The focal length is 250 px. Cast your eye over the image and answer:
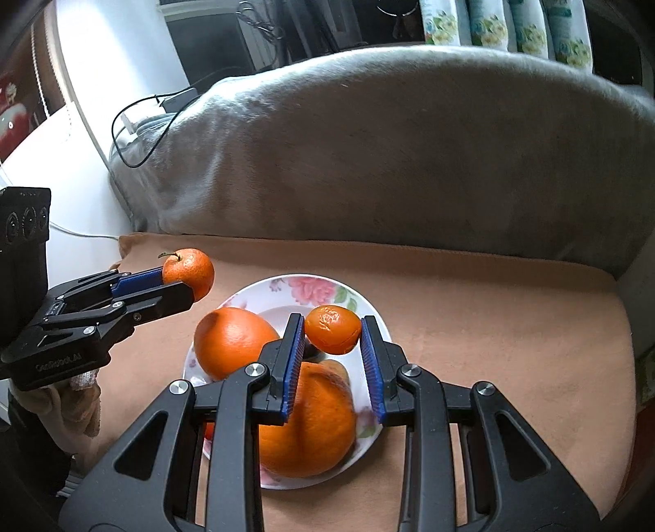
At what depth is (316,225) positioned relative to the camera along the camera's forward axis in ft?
0.816

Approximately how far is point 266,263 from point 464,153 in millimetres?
230

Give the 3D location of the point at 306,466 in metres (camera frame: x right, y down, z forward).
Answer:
(-0.011, 0.103, 0.093)

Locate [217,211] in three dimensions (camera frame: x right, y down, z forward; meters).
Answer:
(-0.130, -0.054, 0.268)

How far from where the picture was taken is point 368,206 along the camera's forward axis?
215 mm

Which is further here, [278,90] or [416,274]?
[416,274]

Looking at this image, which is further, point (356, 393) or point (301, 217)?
point (301, 217)

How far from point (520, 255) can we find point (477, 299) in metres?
0.066

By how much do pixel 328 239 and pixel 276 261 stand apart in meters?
0.065

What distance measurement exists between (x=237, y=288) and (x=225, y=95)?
207 mm

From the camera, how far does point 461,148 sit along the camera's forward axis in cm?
14.7

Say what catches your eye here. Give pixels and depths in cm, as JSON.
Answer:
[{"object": "table", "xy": [511, 327], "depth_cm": 15.9}, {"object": "grey blanket", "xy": [389, 143], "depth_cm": 16.5}, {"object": "flowered plate", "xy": [370, 308], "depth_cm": 18.4}]

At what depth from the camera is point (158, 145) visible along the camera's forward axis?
9.66 inches

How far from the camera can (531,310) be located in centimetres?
16.0

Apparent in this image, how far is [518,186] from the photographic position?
0.477ft

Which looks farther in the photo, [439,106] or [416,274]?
[416,274]

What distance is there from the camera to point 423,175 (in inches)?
6.88

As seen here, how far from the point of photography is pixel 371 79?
0.135 meters
